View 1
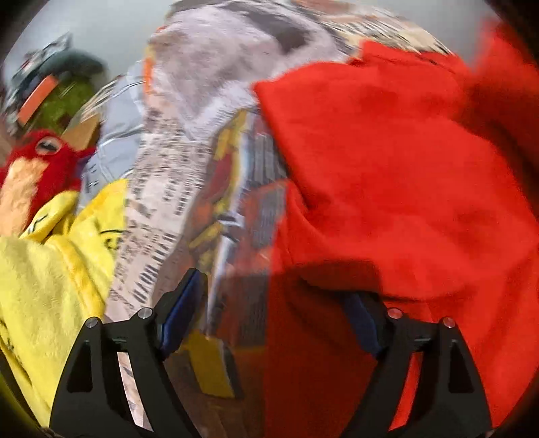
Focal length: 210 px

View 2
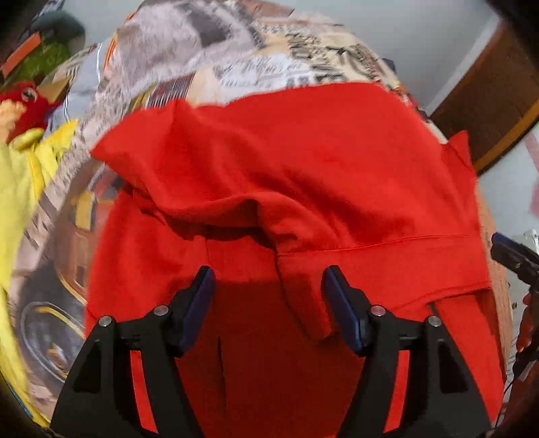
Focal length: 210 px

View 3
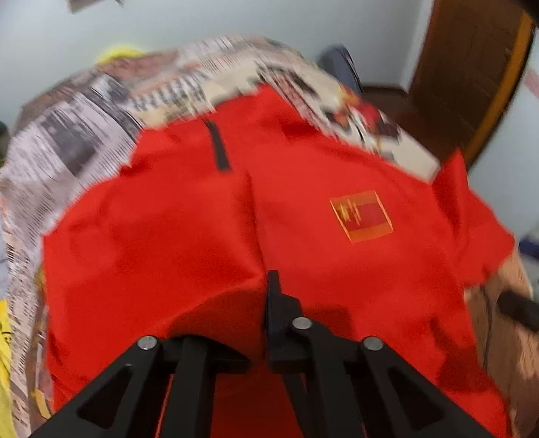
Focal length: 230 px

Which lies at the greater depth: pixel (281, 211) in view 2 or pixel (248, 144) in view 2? Of pixel (281, 211) in view 2 and pixel (248, 144) in view 2, the more remote from the camera is pixel (248, 144) in view 2.
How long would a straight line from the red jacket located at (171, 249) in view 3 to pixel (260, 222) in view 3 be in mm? A straight line from the red jacket located at (171, 249) in view 3 to pixel (260, 222) in view 3 would be 72 mm long.
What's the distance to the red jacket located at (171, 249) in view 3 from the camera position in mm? The depth at the red jacket located at (171, 249) in view 3 is 164 mm.
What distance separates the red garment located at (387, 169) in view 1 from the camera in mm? The z-distance from the camera to the red garment located at (387, 169) in view 1 is 110 mm.
